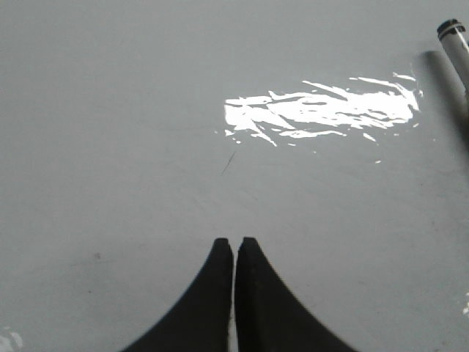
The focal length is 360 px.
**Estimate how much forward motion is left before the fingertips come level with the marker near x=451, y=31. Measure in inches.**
Still 5.6 in.

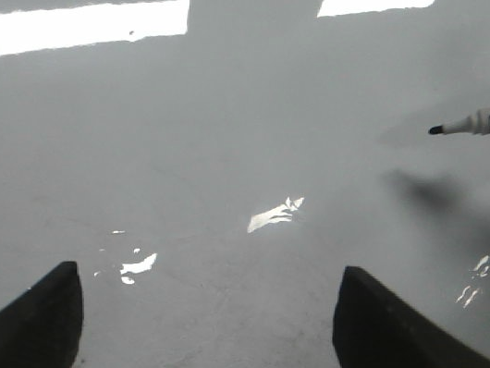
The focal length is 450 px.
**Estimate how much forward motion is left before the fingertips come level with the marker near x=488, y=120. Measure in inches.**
Still 5.9 in.

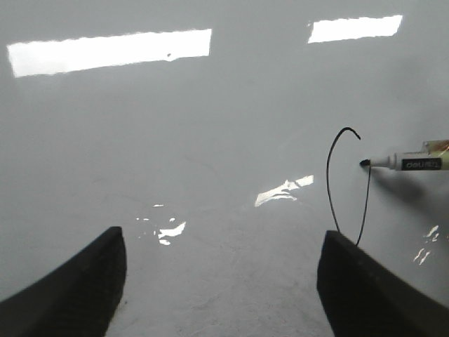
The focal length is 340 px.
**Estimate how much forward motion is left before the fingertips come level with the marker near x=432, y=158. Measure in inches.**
Still 6.0 in.

